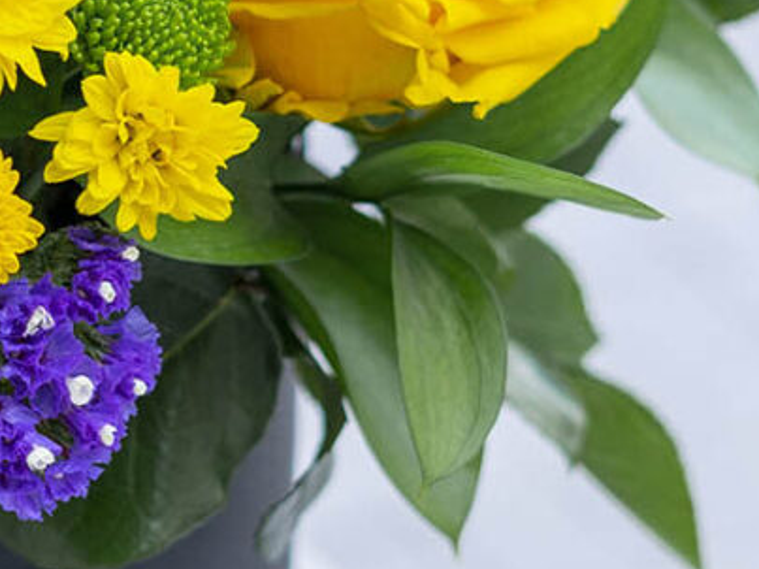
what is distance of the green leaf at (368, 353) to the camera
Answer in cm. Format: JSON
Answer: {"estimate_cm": 89.2}
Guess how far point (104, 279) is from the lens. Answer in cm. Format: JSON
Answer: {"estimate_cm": 84.9}
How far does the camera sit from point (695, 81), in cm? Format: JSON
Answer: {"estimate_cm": 96.7}
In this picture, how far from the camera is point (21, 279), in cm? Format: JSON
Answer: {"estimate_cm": 85.1}
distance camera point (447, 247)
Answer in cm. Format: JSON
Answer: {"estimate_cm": 89.9}
